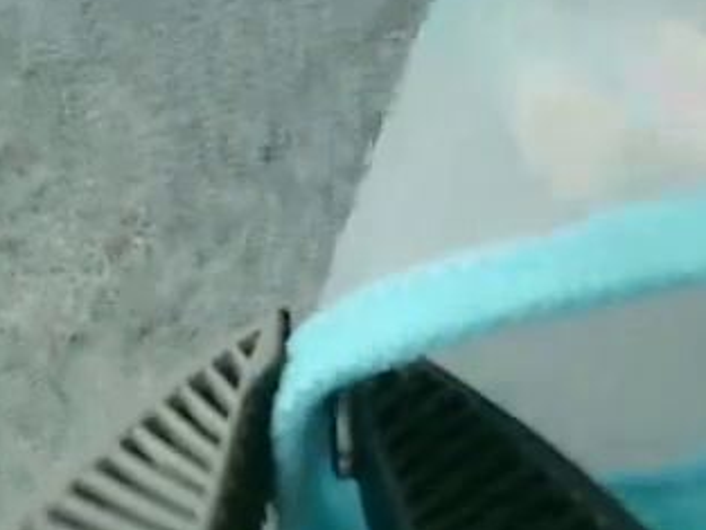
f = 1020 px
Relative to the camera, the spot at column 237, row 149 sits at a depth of 10.5 in.
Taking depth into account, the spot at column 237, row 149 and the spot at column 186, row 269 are 1.5 in apart.
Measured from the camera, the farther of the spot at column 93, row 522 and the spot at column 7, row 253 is the spot at column 7, row 253.
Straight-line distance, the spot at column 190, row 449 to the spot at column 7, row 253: 6.9 in.
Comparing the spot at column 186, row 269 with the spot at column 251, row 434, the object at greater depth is the spot at column 186, row 269.
